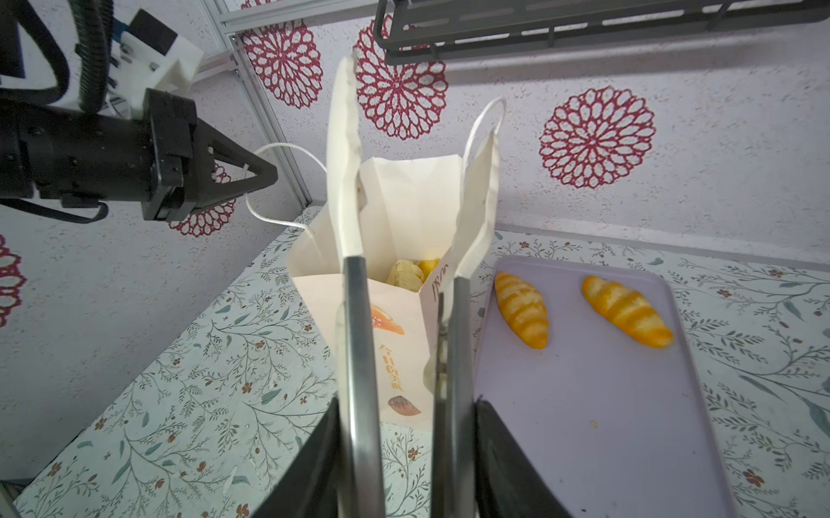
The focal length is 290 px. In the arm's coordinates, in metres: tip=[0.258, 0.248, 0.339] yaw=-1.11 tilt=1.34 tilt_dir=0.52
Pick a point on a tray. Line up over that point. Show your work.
Tray: pixel (606, 404)
Where the gripper would land: (409, 417)
Gap right in the picture ≈ 0.183 m
Gap up in the picture ≈ 0.122 m
Picture right, in the arm's axes = (cos(yaw), sin(yaw)) = (cos(-1.11), sin(-1.11)) = (0.445, -0.896)
Picture up, in the arm's axes = (-sin(yaw), cos(yaw)) = (0.896, 0.445)
Move = gap right × picture right + gap up × picture up = 0.183 × (0.445, -0.896) + 0.122 × (0.896, 0.445) = (0.191, -0.110) m
Target = tip + move = (0.258, 0.248) + (0.191, -0.110) = (0.449, 0.138) m
Length of the move = √(0.191² + (-0.110)²) = 0.220 m
Lined up to begin with (within 0.02 m)? 0.220 ≥ 0.02, so no
